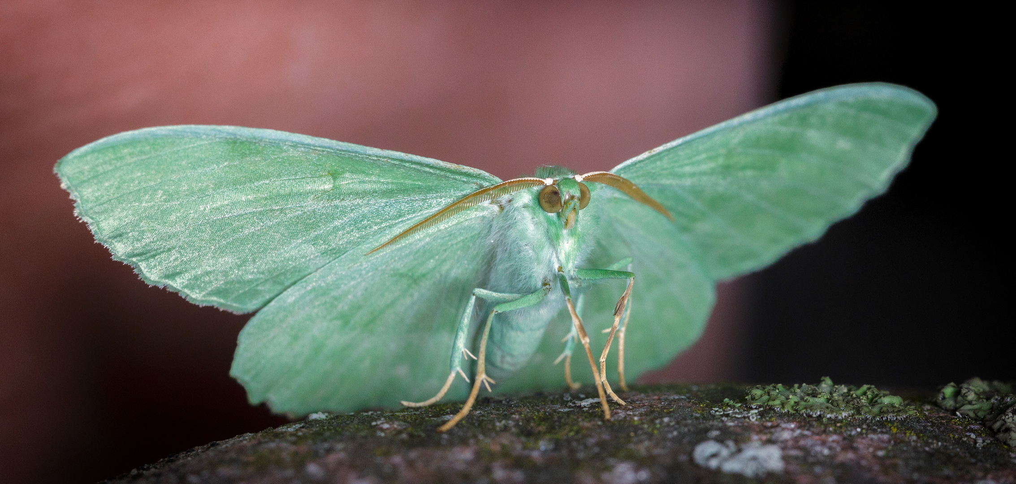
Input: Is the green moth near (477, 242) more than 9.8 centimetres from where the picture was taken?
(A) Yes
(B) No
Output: B
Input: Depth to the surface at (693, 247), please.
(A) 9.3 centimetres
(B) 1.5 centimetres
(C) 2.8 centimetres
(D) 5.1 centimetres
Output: D
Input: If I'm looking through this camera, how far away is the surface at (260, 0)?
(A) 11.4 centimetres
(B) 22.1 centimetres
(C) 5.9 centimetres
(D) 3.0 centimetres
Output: C
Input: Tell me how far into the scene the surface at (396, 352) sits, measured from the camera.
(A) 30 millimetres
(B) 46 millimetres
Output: B
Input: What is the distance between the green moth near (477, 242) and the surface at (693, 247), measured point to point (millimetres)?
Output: 17 millimetres
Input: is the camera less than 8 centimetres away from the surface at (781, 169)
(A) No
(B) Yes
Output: B
